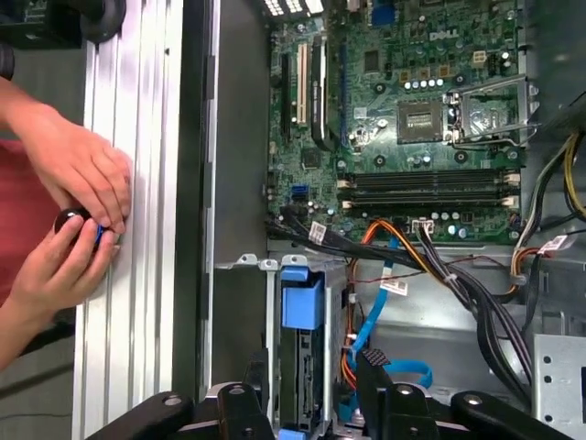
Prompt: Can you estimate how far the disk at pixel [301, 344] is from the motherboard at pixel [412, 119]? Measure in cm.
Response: About 24.3 centimetres

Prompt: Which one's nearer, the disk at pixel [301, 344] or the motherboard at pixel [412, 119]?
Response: The disk

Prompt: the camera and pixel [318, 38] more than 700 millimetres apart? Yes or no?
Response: No

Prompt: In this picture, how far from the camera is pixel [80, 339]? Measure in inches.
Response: About 19.6 inches

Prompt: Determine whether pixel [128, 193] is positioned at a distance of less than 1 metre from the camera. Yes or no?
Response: Yes

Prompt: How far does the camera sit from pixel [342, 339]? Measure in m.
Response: About 0.298 metres

